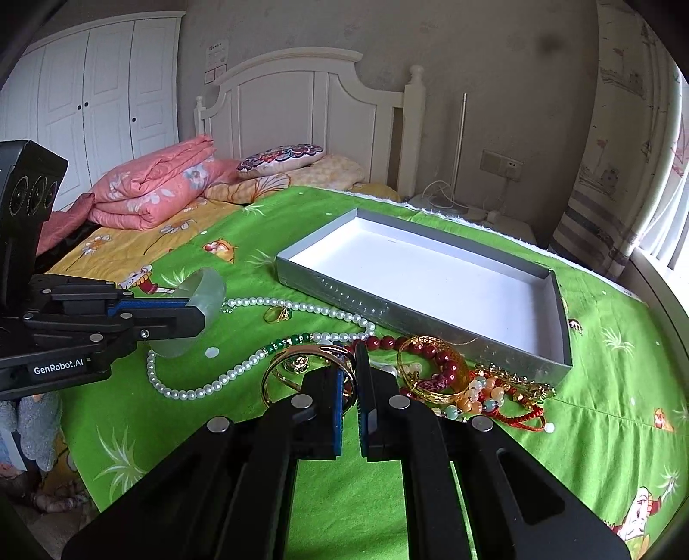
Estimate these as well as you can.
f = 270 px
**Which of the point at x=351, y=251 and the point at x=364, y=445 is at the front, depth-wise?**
the point at x=364, y=445

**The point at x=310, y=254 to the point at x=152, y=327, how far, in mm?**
approx. 209 mm

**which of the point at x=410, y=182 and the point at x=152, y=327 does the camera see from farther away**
the point at x=410, y=182

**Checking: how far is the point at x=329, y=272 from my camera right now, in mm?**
approx. 289 mm

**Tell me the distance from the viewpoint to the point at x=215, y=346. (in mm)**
approx. 201 mm

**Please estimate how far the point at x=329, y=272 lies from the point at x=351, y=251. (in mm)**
approx. 52 mm

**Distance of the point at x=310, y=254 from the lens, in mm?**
approx. 302 mm

